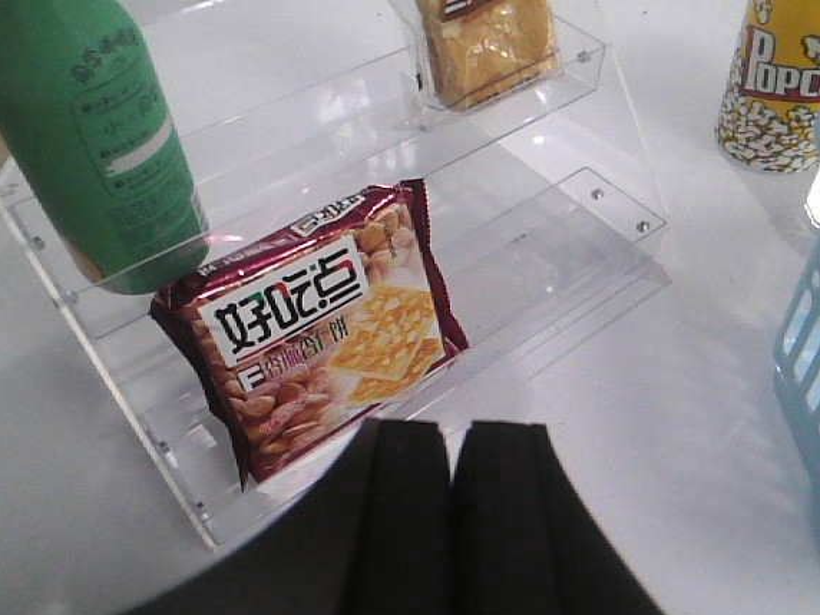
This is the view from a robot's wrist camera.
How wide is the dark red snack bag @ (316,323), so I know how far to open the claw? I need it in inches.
5.4 inches
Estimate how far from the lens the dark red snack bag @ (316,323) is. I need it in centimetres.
34.7 centimetres
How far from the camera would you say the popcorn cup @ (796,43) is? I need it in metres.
0.482 metres
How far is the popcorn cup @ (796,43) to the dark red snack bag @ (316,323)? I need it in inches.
14.9 inches
